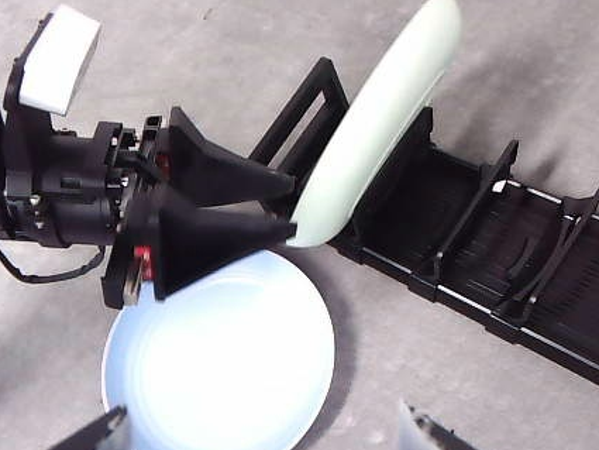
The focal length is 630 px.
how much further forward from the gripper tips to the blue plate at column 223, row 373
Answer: About 35.4 cm along the axis.
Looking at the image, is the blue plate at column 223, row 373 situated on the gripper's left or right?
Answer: Left, as far as I can tell.
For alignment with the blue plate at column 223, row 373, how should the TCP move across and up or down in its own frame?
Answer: You'd move 4.2 cm to the left and 17.5 cm down.
